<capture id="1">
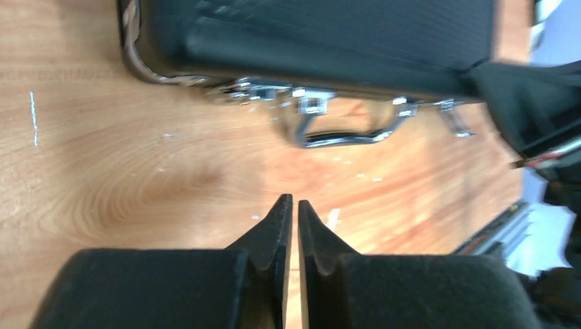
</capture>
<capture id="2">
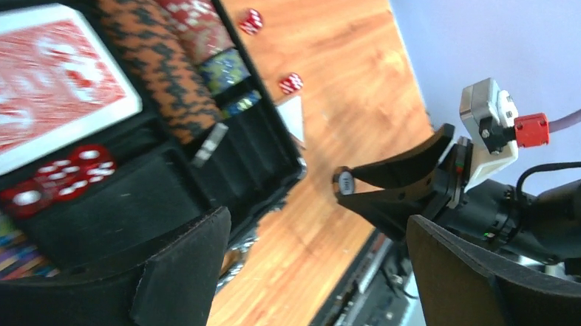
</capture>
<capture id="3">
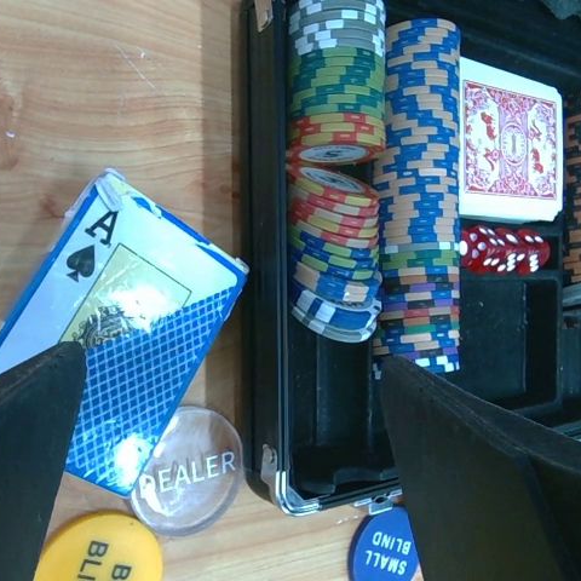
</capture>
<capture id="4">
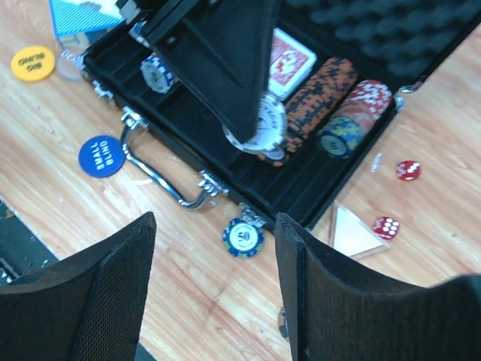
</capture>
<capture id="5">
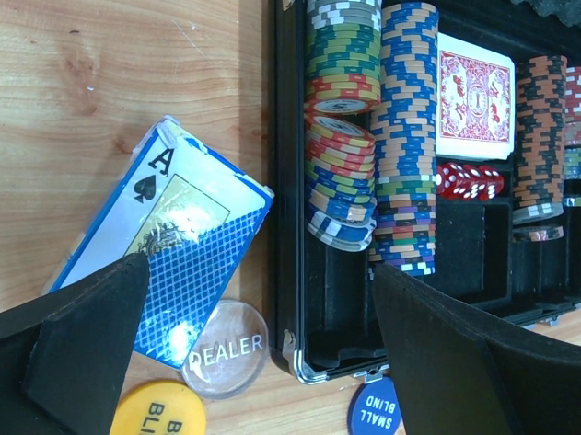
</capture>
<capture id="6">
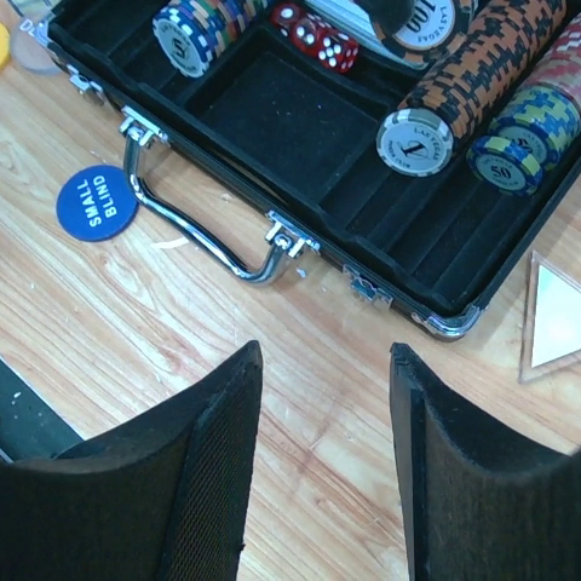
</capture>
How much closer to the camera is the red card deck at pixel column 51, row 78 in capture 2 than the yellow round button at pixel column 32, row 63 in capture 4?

18.8 cm

